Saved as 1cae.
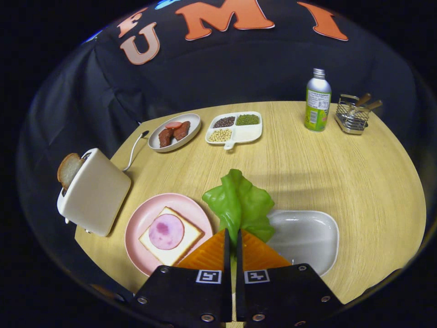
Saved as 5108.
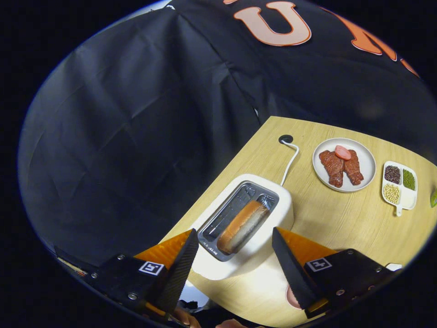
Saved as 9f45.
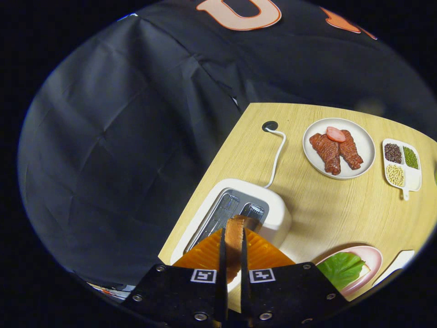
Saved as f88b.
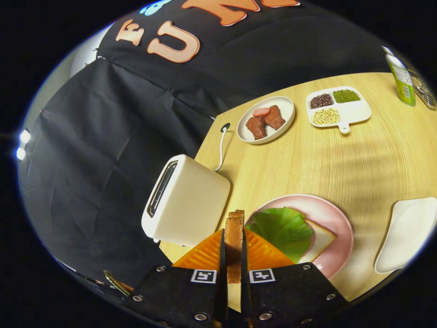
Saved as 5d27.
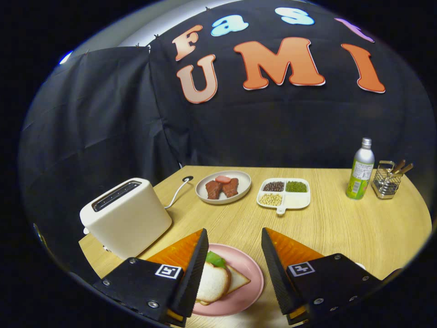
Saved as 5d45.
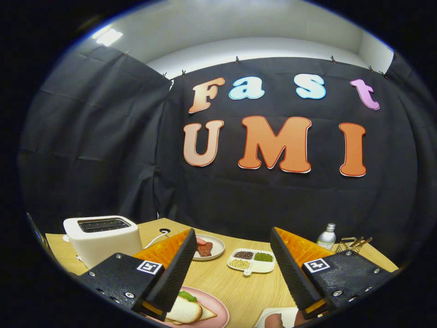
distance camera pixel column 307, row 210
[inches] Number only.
24.1

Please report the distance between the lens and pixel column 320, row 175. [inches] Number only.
23.9

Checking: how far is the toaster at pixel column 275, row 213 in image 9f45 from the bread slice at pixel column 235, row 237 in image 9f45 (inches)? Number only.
2.8

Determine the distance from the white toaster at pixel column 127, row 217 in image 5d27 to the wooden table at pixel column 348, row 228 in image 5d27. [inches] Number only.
19.9

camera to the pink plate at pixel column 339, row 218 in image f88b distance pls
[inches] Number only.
5.7

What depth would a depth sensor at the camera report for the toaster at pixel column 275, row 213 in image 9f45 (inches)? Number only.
6.4

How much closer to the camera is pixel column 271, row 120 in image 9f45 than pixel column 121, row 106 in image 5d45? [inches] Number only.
16.2

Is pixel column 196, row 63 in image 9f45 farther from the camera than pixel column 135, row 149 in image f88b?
No

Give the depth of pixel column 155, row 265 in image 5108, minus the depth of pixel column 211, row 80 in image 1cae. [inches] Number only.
-21.8

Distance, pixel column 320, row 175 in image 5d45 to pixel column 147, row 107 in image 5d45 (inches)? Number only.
55.3

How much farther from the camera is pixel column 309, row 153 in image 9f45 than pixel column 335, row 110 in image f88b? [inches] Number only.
3.9

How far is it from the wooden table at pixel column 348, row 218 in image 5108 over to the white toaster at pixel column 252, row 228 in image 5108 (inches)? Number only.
10.9

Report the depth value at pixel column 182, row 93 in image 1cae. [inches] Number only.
29.0

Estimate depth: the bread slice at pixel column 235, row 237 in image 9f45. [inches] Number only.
4.8

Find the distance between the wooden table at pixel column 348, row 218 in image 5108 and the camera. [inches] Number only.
9.3

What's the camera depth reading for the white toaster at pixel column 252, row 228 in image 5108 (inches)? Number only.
7.2

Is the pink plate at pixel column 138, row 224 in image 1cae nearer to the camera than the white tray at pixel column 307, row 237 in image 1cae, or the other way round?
white tray

